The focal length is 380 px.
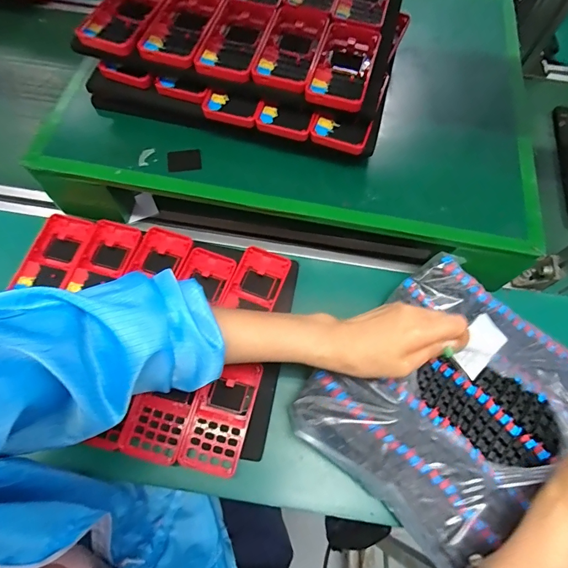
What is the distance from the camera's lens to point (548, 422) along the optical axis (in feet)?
1.332

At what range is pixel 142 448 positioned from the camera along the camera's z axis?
40.9 centimetres

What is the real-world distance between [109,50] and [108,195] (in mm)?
160

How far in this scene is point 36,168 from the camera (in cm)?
43.8

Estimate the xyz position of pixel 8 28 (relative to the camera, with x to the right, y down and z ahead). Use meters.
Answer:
(-0.563, -0.521, 0.780)

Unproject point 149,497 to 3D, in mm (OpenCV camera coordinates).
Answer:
(-161, 255, 457)

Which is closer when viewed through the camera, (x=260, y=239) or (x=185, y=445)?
(x=185, y=445)

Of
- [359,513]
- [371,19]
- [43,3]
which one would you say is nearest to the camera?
[359,513]

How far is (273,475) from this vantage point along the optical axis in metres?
0.417

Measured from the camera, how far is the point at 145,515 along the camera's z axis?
44.4cm

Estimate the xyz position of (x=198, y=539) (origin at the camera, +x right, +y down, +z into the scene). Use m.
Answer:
(-0.093, 0.278, 0.416)

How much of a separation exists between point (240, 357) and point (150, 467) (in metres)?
0.172

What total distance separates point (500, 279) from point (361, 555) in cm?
84.9

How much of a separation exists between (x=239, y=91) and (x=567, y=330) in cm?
51.2

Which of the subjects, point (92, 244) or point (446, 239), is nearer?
point (446, 239)

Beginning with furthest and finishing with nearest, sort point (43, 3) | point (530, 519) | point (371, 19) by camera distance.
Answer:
point (43, 3)
point (371, 19)
point (530, 519)

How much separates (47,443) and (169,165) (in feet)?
1.020

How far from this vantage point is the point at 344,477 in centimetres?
41.6

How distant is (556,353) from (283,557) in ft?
1.405

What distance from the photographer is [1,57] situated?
69.1 cm

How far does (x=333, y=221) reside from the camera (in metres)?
0.431

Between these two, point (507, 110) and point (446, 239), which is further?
point (507, 110)

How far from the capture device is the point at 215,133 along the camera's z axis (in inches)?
18.50
